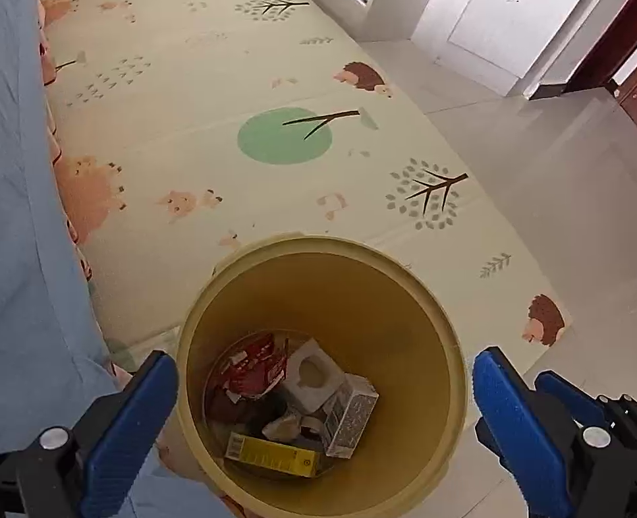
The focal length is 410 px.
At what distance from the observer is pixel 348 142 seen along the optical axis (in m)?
0.859

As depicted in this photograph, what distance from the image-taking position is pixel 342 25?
43.16 inches

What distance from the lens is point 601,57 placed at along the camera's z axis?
130.3 cm

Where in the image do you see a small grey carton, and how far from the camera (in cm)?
(350, 415), 51.4 cm

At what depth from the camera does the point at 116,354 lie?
54.0 cm

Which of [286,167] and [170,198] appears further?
[286,167]

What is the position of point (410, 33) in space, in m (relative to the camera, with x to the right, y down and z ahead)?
(0.297, -0.732, 1.154)

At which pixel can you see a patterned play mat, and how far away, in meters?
[258,69], 0.898 meters

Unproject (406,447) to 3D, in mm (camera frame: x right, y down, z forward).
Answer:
(97, 211, 413)

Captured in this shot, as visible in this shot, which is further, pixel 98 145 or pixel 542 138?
pixel 542 138

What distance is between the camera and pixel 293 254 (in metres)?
0.404

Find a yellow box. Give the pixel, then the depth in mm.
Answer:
[271, 455], 482 mm

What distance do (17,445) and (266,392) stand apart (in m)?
0.439

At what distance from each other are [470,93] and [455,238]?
1.969 feet

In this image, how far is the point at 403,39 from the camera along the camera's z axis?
3.850ft

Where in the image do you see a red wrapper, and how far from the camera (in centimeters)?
[258, 366], 55.1 centimeters

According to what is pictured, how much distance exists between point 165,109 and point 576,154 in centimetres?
130.6

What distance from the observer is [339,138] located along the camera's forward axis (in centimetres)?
85.7

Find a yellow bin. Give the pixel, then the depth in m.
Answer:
(324, 306), 0.519 m

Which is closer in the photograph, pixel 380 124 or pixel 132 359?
pixel 132 359

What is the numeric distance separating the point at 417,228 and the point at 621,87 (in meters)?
1.835

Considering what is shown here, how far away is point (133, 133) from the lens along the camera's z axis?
2.361 ft
